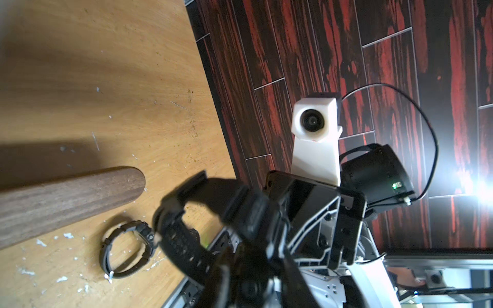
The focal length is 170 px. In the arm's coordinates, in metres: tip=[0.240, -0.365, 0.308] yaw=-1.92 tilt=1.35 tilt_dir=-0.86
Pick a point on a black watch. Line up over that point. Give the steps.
Black watch: pixel (137, 226)
Where the gripper would land: (187, 256)
Gap right in the image ≈ 0.096 m, after correcting for the viewing angle (in raw pixels, the point is left of the landing spot)
Gap up in the image ≈ 0.052 m
Image right, in the arm's axes = (cos(yaw), sin(yaw)) = (cos(-1.92), sin(-1.92)) = (-0.342, -0.940)
Image up, in the arm's axes = (-sin(yaw), cos(yaw)) = (0.940, -0.342)
Move = gap right · image right + gap up · image up = 0.096 · (-0.342, -0.940) + 0.052 · (0.940, -0.342) = (0.016, -0.108) m
Target = tip + move = (0.240, -0.365) + (0.016, -0.108) = (0.256, -0.473) m
Distance to move = √(0.016² + (-0.108)²) = 0.109 m
Lined up already (within 0.02 m)? 0.109 ≥ 0.02, so no
